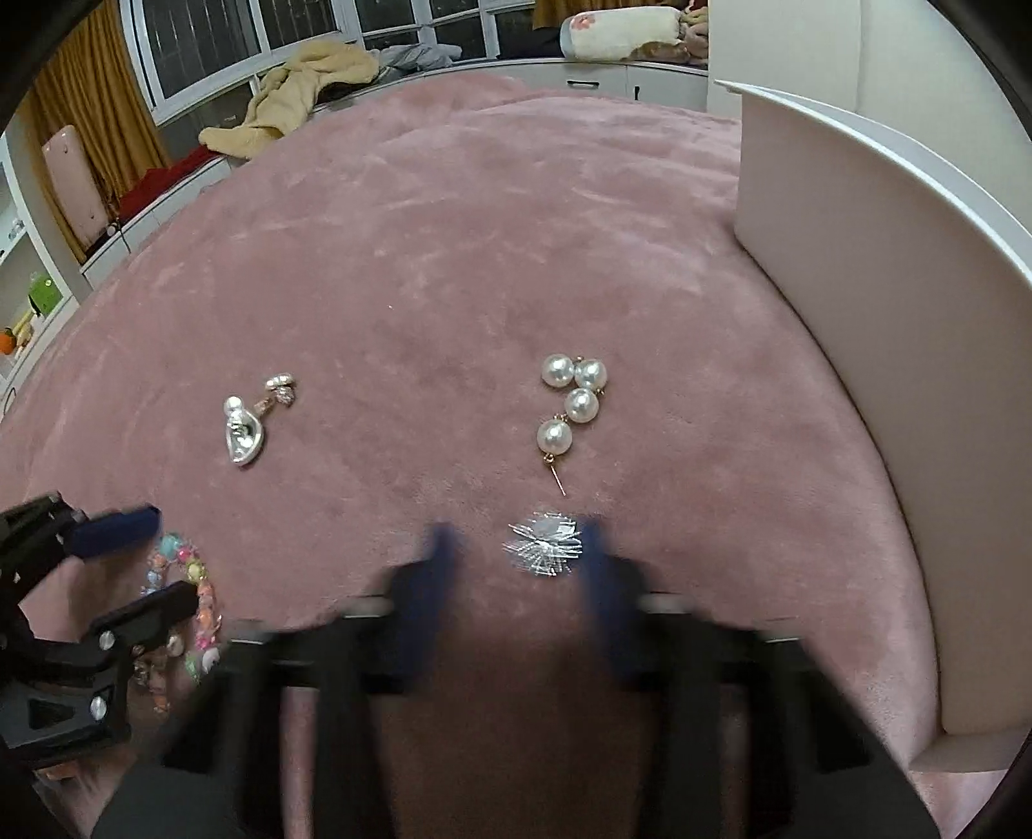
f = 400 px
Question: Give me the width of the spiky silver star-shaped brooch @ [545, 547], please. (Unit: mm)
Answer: 22 mm

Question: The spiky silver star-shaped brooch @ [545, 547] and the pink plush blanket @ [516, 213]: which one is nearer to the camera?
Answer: The spiky silver star-shaped brooch

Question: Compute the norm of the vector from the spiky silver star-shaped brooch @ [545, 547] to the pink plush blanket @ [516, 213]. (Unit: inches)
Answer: 7.3 in

